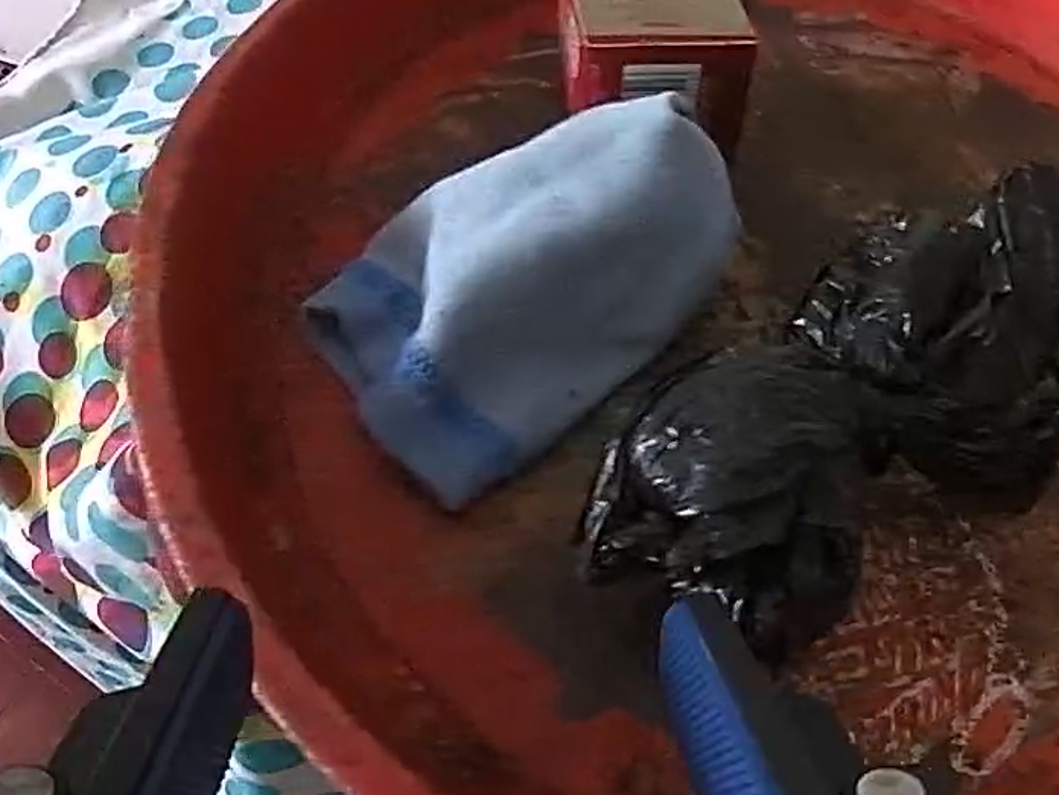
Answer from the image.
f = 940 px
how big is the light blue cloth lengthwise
96 mm

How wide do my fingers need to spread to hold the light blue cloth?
60 mm

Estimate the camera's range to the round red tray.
178 mm

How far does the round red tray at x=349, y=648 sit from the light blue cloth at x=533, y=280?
83 mm

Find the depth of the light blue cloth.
193 mm

